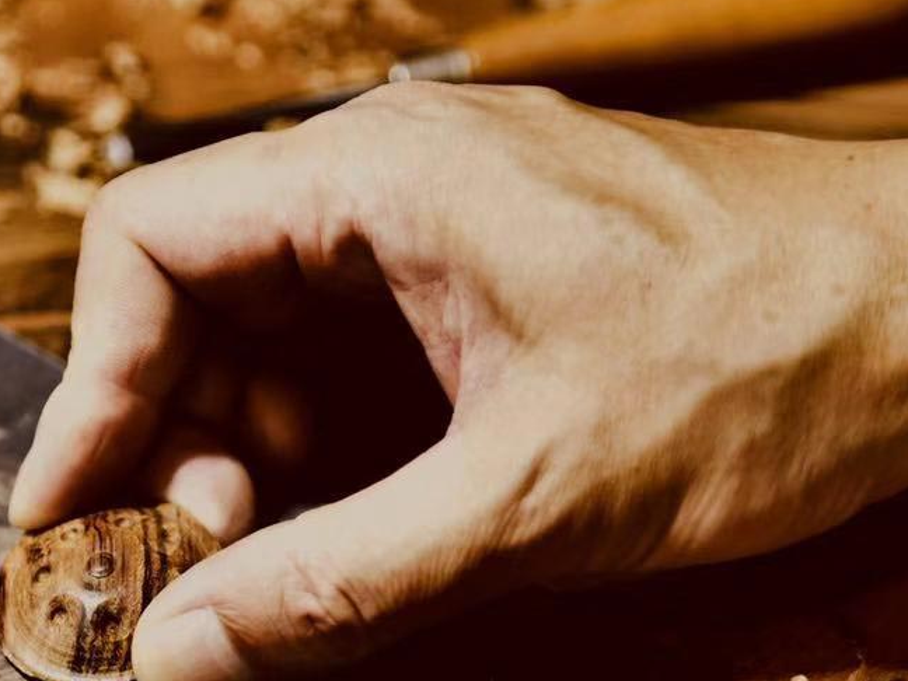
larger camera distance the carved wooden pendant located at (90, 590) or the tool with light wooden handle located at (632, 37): the tool with light wooden handle
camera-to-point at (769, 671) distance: 30 centimeters
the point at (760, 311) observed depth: 27 centimeters
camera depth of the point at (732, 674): 30 centimeters
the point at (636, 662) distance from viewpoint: 30 centimeters
